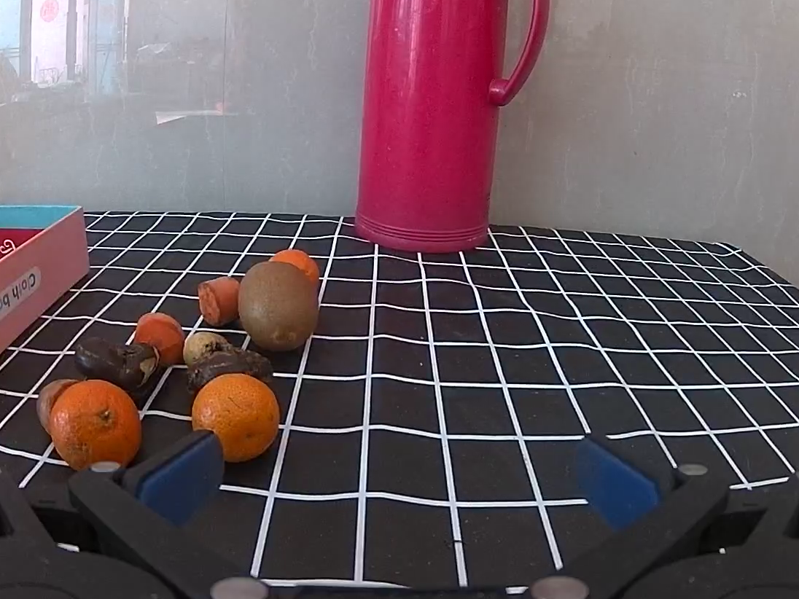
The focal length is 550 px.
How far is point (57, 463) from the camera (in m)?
0.207
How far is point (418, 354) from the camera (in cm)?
32.6
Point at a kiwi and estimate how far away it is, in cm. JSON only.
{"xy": [278, 298], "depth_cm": 30.3}
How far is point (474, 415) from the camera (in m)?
0.277
